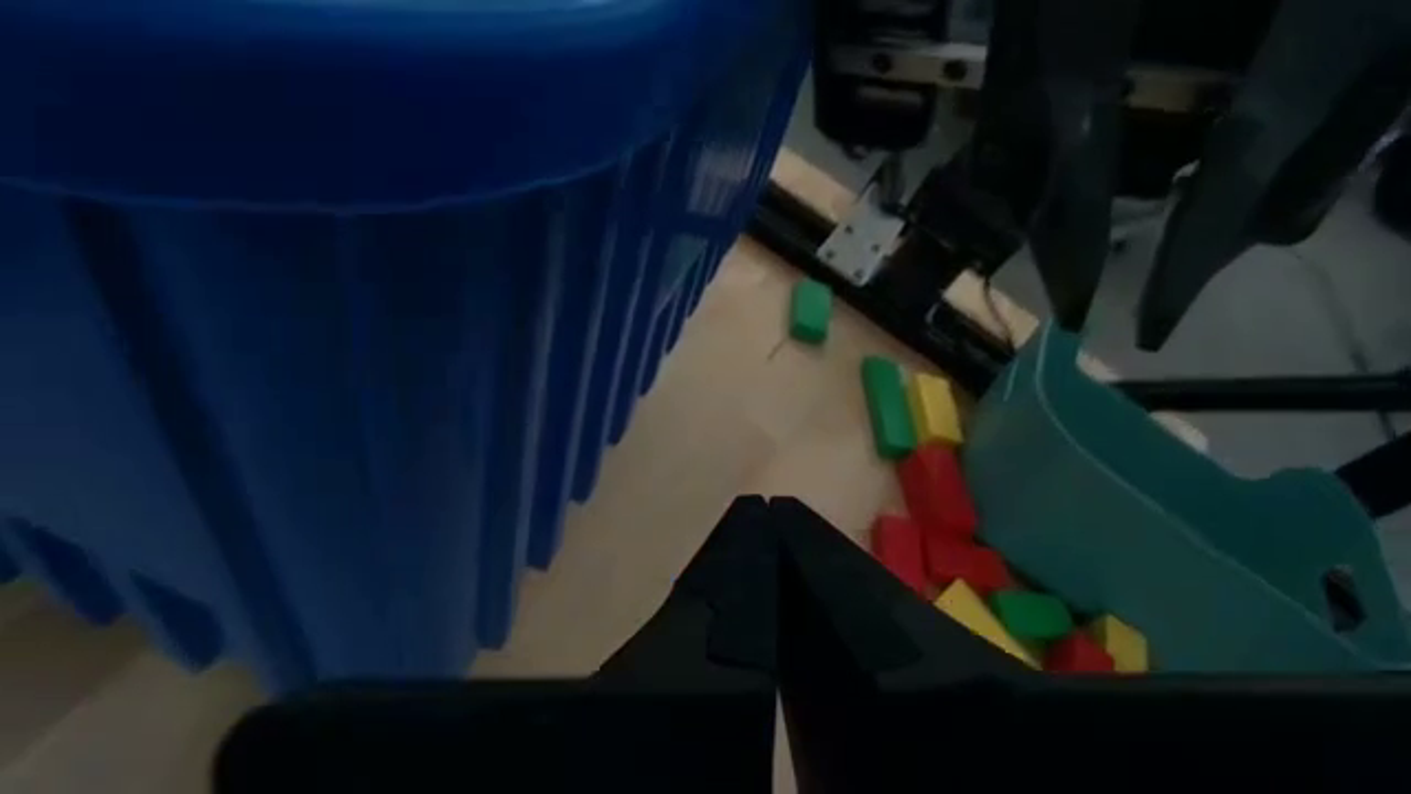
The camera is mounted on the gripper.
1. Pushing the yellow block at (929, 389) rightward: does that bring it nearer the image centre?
No.
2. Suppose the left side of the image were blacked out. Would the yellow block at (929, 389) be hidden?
No.
